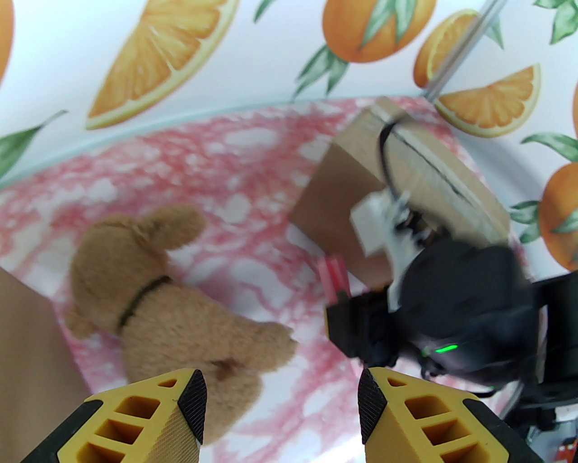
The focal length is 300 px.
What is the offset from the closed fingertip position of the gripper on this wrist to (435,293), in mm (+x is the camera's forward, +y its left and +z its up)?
(38, -78, 17)

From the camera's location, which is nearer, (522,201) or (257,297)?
(257,297)

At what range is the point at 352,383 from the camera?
0.341m

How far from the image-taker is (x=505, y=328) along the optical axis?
4.29 inches

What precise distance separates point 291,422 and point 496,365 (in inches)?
10.03

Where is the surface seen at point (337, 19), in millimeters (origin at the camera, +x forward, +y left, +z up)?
(396, -92, 349)

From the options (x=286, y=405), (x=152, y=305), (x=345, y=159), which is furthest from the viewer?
(x=286, y=405)

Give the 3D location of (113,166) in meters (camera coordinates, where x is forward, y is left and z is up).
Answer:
(0.381, 0.242, 0.095)

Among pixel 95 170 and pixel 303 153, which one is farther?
pixel 303 153

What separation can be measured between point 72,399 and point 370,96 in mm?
740

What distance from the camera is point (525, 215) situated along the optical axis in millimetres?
568

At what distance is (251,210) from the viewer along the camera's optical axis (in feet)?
1.339

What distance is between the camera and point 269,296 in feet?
1.195

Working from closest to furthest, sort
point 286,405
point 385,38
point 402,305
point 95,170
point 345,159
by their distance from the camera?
point 402,305, point 345,159, point 286,405, point 95,170, point 385,38

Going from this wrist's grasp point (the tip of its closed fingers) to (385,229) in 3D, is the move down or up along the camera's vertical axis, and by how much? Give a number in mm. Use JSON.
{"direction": "up", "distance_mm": 49}

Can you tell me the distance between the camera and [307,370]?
33.6cm

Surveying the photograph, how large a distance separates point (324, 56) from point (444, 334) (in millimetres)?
509

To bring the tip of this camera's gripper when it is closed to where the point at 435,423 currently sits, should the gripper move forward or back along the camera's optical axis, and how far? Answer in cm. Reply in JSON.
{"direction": "back", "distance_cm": 3.7}

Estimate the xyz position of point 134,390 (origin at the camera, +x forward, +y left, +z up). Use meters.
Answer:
(0.069, 0.041, -0.044)

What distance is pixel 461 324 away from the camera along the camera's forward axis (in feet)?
0.362

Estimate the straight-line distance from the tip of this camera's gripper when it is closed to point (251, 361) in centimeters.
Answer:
14.6

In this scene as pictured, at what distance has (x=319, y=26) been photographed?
0.402 m

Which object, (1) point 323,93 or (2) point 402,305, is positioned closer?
(2) point 402,305

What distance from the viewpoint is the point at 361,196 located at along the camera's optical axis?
0.293 m

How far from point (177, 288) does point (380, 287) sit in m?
0.173

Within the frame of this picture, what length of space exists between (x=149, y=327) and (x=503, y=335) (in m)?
0.237

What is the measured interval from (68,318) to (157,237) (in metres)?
0.147
